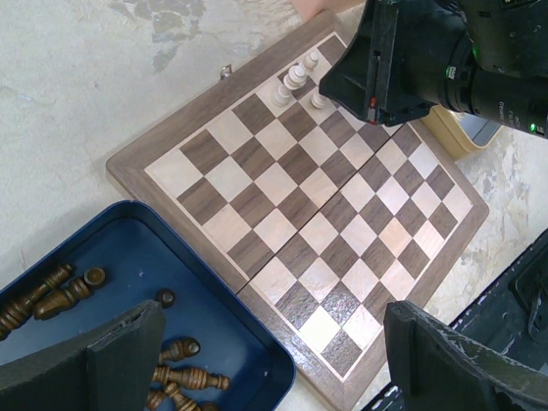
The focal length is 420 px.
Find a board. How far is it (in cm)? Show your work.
Position in the image: (317, 201)
Endpoints: (213, 86), (421, 304)
Apparent span = sqrt((421 - 213)^2 + (304 - 86)^2) = 301 px
Real span ≈ 28.2 cm
Distance from the camera = focal length * real span / apparent span = 420 * 28.2 / 301 = 39.3 cm
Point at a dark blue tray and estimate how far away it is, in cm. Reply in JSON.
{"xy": [125, 242], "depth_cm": 33.1}
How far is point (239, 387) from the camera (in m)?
0.348
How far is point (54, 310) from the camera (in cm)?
29.2
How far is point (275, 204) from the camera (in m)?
0.370
